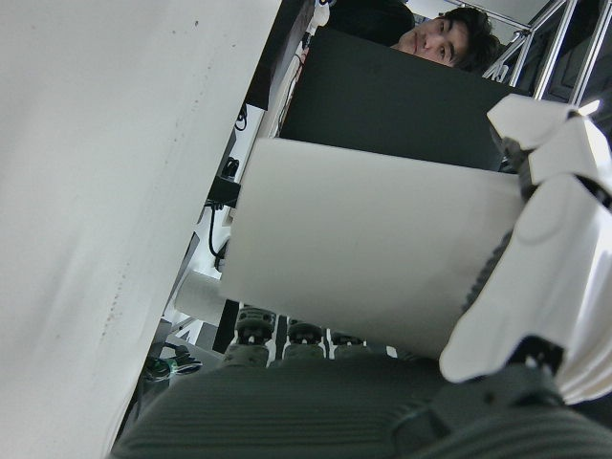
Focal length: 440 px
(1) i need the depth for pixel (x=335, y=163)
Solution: Depth: 117 mm.
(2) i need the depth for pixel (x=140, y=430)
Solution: Depth: 82 mm.
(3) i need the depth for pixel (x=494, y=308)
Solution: Depth: 82 mm.
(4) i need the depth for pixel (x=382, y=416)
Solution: Depth: 81 mm.
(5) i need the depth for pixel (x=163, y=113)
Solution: Depth: 304 mm.
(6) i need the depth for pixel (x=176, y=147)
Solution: Depth: 350 mm.
